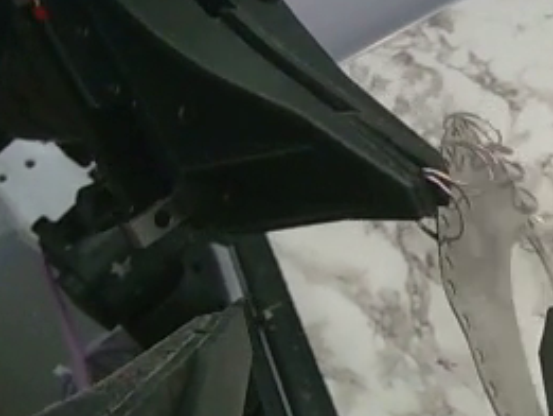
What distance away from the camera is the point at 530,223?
56.2 centimetres

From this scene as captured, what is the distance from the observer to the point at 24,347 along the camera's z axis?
28.28 inches

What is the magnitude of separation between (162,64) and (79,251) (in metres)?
0.299

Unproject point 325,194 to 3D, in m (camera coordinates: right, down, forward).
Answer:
(0.014, -0.004, 0.240)

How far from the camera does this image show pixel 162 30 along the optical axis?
0.233m

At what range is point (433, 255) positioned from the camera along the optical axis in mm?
584

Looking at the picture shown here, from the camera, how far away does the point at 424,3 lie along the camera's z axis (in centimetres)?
84.4

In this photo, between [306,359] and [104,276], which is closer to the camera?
[104,276]

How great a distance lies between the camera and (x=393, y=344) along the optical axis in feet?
1.803

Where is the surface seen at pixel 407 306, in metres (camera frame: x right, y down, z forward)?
(0.091, 0.068, 0.565)

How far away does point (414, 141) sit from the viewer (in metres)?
0.230

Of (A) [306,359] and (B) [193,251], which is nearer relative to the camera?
(A) [306,359]

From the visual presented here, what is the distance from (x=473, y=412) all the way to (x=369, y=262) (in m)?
0.157

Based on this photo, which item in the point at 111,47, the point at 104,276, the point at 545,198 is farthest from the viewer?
the point at 545,198

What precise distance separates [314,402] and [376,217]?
0.341 metres

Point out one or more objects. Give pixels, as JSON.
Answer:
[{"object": "keyring", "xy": [494, 300]}]

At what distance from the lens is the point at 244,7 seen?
245 mm

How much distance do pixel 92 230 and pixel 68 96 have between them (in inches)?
11.03
